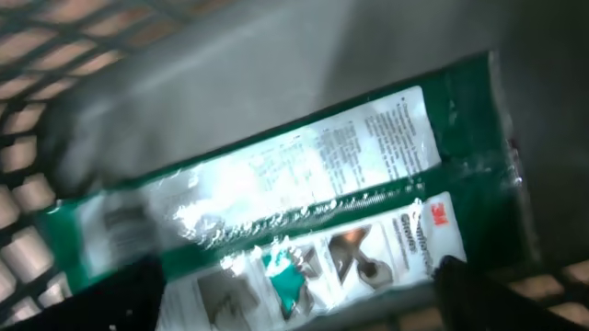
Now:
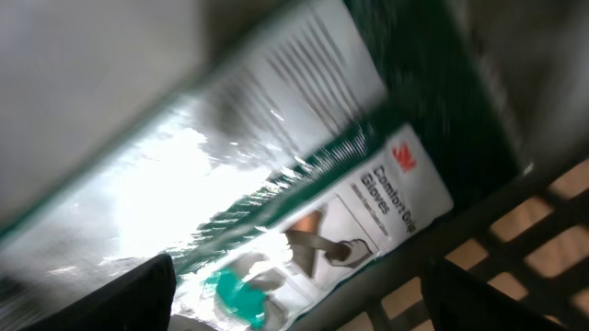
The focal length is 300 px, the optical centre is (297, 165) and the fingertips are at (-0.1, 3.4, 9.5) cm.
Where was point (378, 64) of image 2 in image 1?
[438, 143]
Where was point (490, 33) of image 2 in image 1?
[524, 147]
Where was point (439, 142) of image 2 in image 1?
[465, 215]
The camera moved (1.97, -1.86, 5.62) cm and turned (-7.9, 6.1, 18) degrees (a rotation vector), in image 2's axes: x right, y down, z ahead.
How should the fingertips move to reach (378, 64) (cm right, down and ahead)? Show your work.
In image 1: (438, 143)
Lens distortion: small
Without the rotation = (438, 143) rotated by (7.9, -6.1, -18) degrees = (385, 66)
Parallax in x = 385 − 378 = 7 px, too small to triangulate
Depth ≈ 12.9 cm
Right of the camera = (x − centre x) × depth ÷ focal length = (378 − 297) × 12.9 ÷ 300 = 3.5 cm
Down from the camera = (y − centre y) × depth ÷ focal length = (64 − 165) × 12.9 ÷ 300 = -4.3 cm
Offset = (right, down, depth) − fingertips = (3.5, -4.3, 12.9) − (-0.1, 3.4, 9.5) = (3.6, -7.7, 3.4) cm
Would the fingertips close on that exact spot? no
